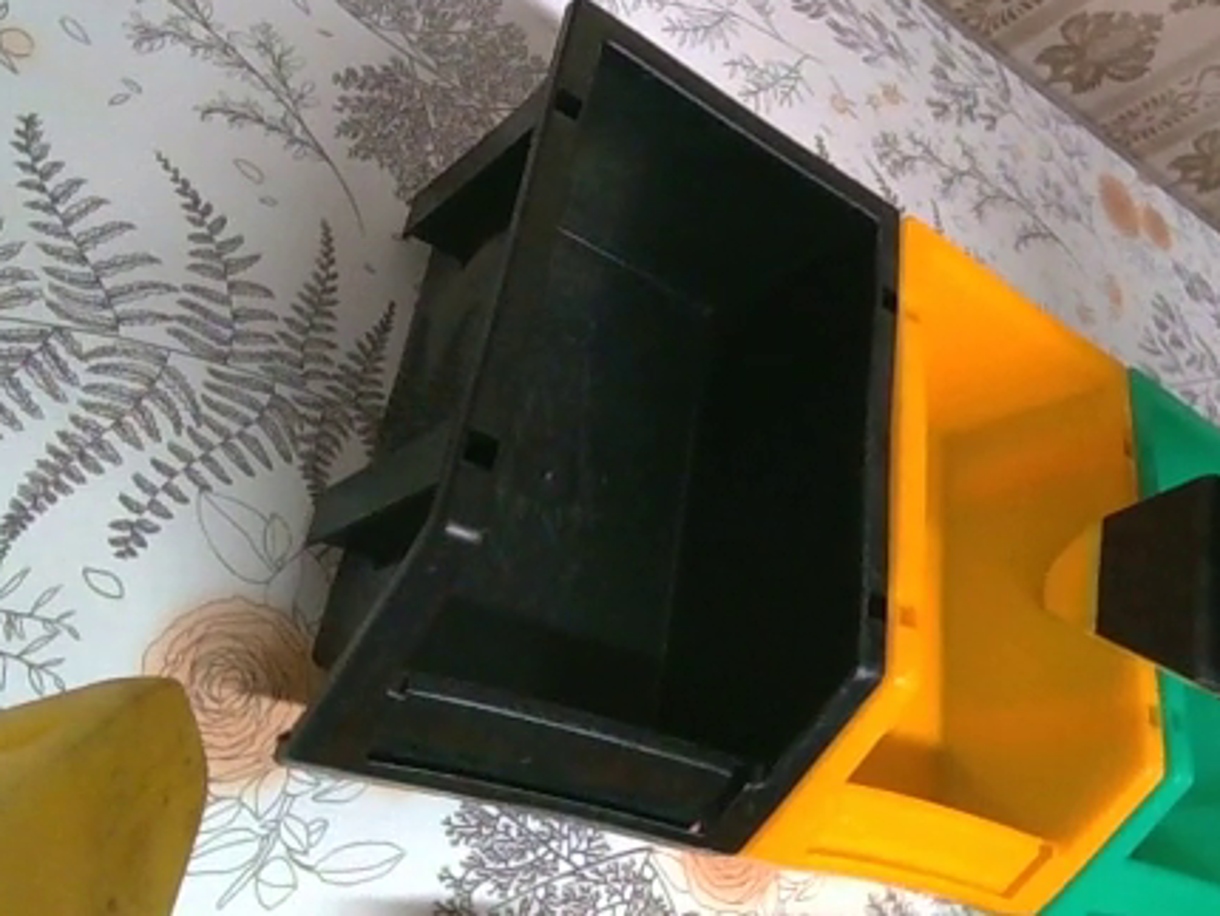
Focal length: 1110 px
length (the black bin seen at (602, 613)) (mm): 183
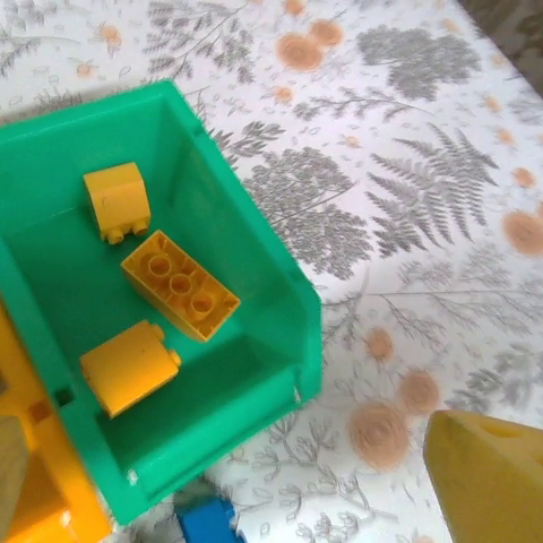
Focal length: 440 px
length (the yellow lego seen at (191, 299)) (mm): 64
